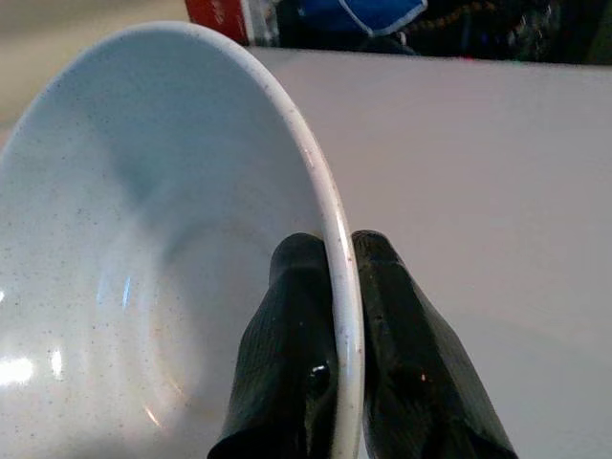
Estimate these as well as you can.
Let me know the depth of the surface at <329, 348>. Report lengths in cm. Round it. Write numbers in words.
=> six centimetres
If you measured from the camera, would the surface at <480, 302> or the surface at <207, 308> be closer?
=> the surface at <207, 308>
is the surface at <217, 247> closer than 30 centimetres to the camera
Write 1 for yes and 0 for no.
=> 1
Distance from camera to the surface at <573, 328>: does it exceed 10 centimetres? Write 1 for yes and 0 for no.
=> 1
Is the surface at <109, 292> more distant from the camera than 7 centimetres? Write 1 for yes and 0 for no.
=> 1
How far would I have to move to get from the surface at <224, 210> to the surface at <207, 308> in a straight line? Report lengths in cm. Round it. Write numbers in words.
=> four centimetres
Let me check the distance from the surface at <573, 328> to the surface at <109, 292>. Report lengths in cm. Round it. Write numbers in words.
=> twenty-four centimetres
